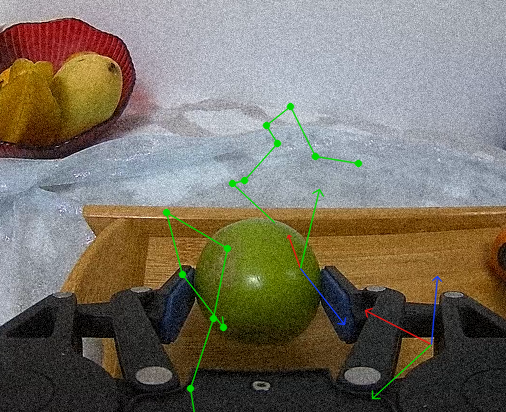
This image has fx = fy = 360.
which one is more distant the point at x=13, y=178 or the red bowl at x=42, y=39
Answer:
My answer is the red bowl at x=42, y=39.
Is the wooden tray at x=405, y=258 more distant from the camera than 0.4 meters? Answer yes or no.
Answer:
No.
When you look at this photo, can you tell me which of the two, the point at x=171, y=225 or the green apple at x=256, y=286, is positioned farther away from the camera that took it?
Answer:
The point at x=171, y=225.
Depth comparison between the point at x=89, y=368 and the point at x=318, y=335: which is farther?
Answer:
The point at x=318, y=335 is the more distant one.
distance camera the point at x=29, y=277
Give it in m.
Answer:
0.187 meters, roughly.
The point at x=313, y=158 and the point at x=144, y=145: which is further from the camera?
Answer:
The point at x=313, y=158, I'd say.
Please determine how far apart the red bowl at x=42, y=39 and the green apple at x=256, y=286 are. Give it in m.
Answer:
About 0.441 meters, straight-line.
